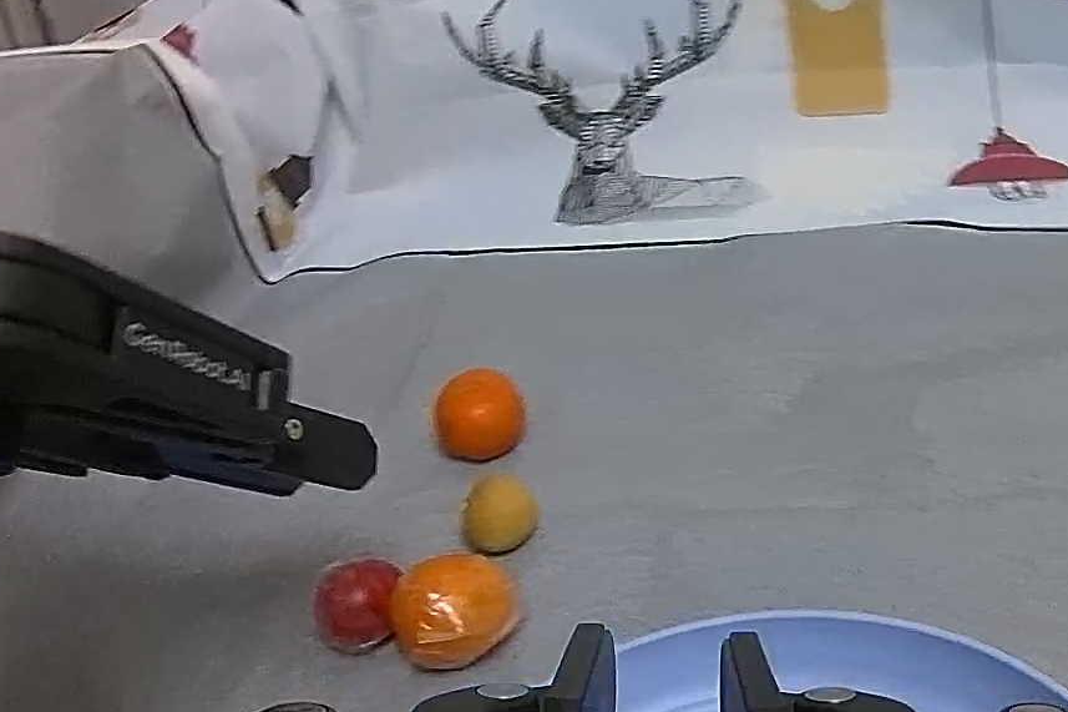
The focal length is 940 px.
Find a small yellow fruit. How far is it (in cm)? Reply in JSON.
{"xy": [501, 511], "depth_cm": 32.7}
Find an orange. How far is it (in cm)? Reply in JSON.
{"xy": [480, 410], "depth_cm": 36.6}
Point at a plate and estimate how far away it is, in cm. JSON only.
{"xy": [951, 680], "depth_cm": 24.3}
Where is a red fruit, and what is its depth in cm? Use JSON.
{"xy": [355, 590], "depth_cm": 29.1}
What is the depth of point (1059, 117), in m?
0.534
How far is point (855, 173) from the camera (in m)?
0.540
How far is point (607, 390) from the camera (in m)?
0.402
